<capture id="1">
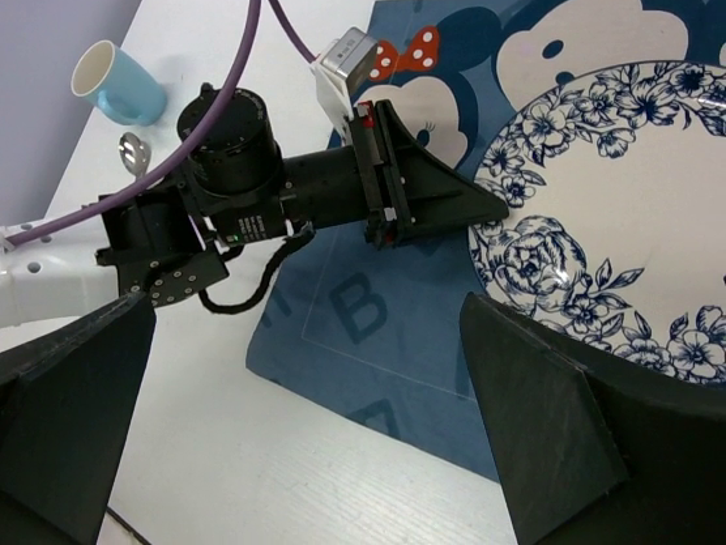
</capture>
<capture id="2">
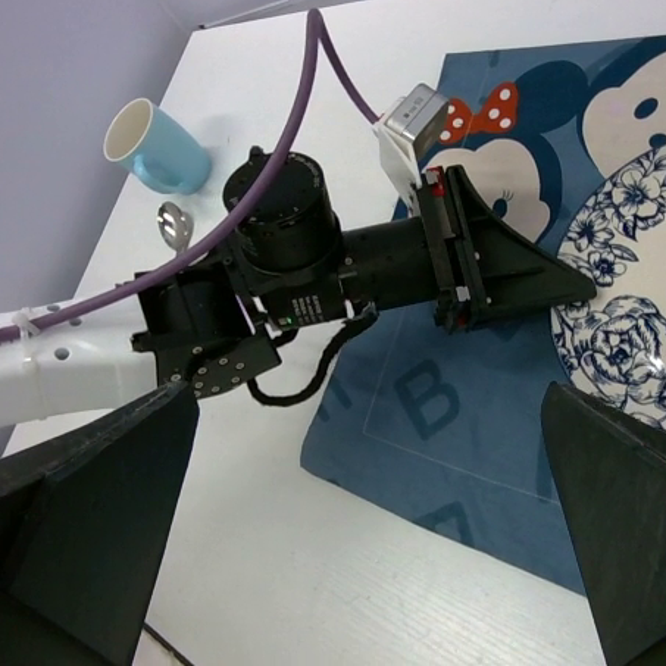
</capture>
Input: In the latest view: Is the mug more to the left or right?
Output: left
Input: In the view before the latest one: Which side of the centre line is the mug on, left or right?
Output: left
